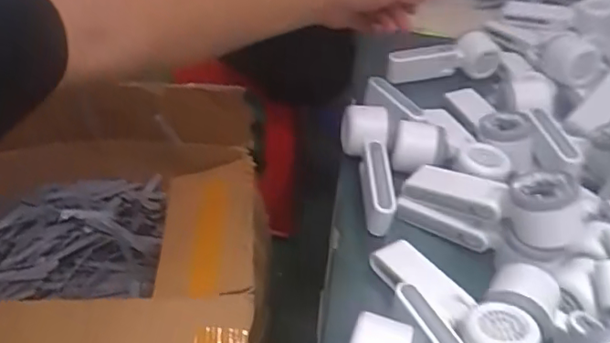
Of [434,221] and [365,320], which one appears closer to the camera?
[365,320]

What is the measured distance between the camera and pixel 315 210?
130.2 centimetres

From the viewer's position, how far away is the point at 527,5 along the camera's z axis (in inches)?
33.53

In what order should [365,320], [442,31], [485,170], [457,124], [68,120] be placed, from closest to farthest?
1. [365,320]
2. [485,170]
3. [457,124]
4. [442,31]
5. [68,120]

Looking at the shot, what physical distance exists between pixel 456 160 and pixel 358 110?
122mm

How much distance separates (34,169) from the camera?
0.985m

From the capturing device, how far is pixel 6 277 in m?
0.911

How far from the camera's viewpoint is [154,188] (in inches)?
40.67

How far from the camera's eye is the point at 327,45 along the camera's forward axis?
92.7 centimetres

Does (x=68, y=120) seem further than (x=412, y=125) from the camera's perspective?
Yes

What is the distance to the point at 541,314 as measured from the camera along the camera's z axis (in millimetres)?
463

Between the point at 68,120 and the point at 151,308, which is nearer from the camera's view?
the point at 151,308

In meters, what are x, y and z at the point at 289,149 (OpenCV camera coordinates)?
(-0.032, -0.048, 1.226)

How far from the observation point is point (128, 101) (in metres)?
0.880

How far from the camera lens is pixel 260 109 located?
46.61 inches

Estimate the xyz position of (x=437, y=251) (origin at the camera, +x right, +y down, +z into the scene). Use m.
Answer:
(0.136, 0.082, 0.585)

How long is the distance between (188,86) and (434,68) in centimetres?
36.8

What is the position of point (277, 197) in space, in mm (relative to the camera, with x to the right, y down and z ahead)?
(-65, 61, 1328)

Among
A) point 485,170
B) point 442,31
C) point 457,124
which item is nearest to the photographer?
point 485,170

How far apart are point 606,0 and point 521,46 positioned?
0.400 feet

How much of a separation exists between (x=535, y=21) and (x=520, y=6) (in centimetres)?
3.3

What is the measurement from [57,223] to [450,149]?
2.277ft

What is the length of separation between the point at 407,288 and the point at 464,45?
1.310 ft
